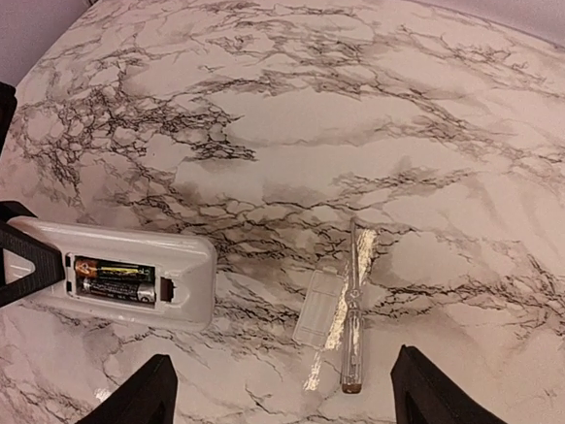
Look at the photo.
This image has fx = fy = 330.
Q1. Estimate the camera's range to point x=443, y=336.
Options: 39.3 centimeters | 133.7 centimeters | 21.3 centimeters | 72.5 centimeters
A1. 21.3 centimeters

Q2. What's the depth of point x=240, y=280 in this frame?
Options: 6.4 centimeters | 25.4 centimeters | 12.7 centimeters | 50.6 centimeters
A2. 25.4 centimeters

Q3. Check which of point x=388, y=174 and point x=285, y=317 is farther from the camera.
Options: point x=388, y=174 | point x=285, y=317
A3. point x=388, y=174

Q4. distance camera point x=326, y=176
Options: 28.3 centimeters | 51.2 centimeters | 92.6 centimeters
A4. 28.3 centimeters

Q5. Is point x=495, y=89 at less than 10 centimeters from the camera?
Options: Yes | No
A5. No

